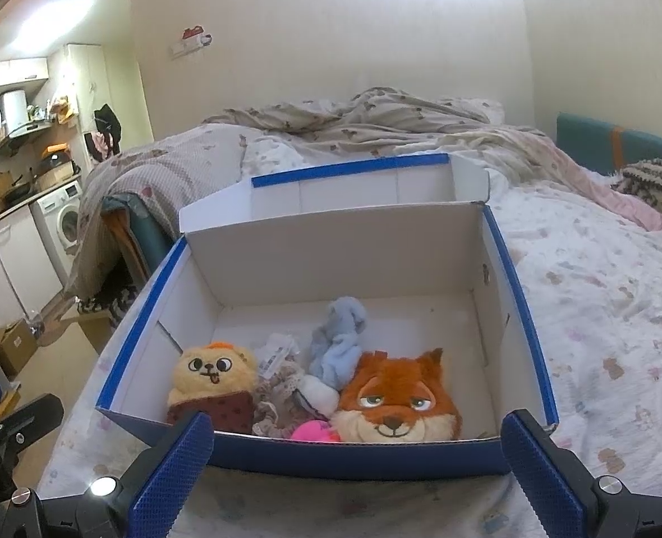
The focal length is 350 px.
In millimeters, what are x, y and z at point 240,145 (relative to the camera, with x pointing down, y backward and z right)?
(-452, -1166, -329)

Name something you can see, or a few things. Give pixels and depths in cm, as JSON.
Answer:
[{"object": "cream bear plush", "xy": [213, 378], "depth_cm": 29.3}, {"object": "orange fox plush", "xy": [396, 401], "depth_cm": 25.3}, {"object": "beige scrunchie", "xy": [279, 398], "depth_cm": 30.4}, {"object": "blue cardboard box", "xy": [339, 257], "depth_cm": 38.1}, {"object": "printed white quilt", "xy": [643, 375], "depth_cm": 24.5}]

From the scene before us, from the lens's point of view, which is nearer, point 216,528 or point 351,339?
point 216,528

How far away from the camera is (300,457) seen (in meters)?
0.205

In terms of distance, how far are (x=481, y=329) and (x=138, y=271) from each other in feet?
2.098

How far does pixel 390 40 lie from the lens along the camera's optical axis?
4.773 feet

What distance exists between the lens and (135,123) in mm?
3179

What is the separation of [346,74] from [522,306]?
5.468 feet

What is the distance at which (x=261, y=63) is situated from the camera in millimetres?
1524

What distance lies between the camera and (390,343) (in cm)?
35.7

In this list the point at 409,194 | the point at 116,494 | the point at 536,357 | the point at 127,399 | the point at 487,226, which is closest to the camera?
the point at 116,494

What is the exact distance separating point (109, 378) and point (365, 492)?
239mm

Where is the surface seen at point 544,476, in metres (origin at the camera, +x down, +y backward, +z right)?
(0.051, -0.063, 0.054)

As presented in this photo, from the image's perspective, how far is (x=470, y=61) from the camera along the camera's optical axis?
1.465 m

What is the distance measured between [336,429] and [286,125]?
154.1 centimetres

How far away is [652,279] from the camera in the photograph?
0.385 m

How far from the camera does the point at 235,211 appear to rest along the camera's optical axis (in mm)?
536
